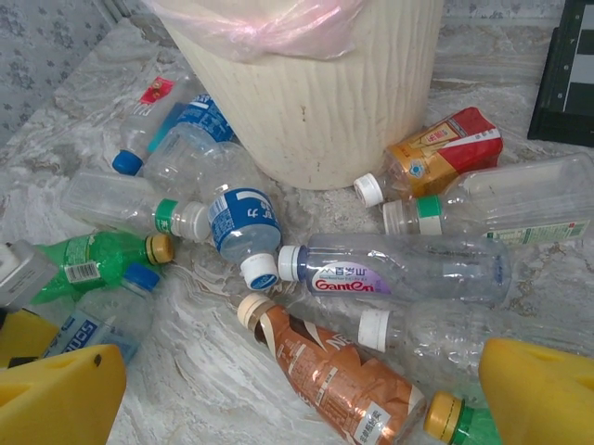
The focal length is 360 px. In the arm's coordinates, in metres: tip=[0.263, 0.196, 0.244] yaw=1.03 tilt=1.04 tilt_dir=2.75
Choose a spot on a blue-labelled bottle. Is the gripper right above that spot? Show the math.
Blue-labelled bottle: pixel (116, 315)
Going straight down, the gripper lands at: (366, 417)
Offset right in the image ~ -0.225 m
Offset up in the image ~ 0.093 m
Image right, in the arm's axes = (cos(yaw), sin(yaw)) = (cos(1.03), sin(1.03)) = (0.515, 0.857)
Image up, in the arm's axes = (-sin(yaw), cos(yaw)) = (-0.857, 0.515)
Move = offset right * image right + offset up * image up = -0.225 * (0.515, 0.857) + 0.093 * (-0.857, 0.515) = (-0.196, -0.145) m
Target = tip + move = (0.263, 0.196) + (-0.196, -0.145) = (0.067, 0.051) m
Length of the move = sqrt((-0.196)**2 + (-0.145)**2) = 0.244 m
Lined up (within 0.02 m)? 0.244 >= 0.02, so no
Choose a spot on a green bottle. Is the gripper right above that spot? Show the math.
Green bottle: pixel (94, 261)
Going straight down, the gripper lands at: (366, 417)
Offset right in the image ~ -0.251 m
Offset up in the image ~ 0.143 m
Image right, in the arm's axes = (cos(yaw), sin(yaw)) = (cos(1.03), sin(1.03)) = (0.515, 0.857)
Image up, in the arm's axes = (-sin(yaw), cos(yaw)) = (-0.857, 0.515)
Move = offset right * image right + offset up * image up = -0.251 * (0.515, 0.857) + 0.143 * (-0.857, 0.515) = (-0.252, -0.141) m
Target = tip + move = (0.263, 0.196) + (-0.252, -0.141) = (0.011, 0.055) m
Length of the move = sqrt((-0.252)**2 + (-0.141)**2) = 0.289 m
Lined up (within 0.02 m)? 0.289 >= 0.02, so no
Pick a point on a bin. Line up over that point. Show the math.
Bin: pixel (316, 118)
Going straight down, the gripper lands at: (366, 417)
Offset right in the image ~ -0.010 m
Offset up in the image ~ 0.210 m
Image right, in the arm's axes = (cos(yaw), sin(yaw)) = (cos(1.03), sin(1.03)) = (0.515, 0.857)
Image up, in the arm's axes = (-sin(yaw), cos(yaw)) = (-0.857, 0.515)
Move = offset right * image right + offset up * image up = -0.010 * (0.515, 0.857) + 0.210 * (-0.857, 0.515) = (-0.185, 0.100) m
Target = tip + move = (0.263, 0.196) + (-0.185, 0.100) = (0.078, 0.296) m
Length of the move = sqrt((-0.185)**2 + 0.100**2) = 0.210 m
Lined up already (within 0.02 m)? 0.210 >= 0.02, so no
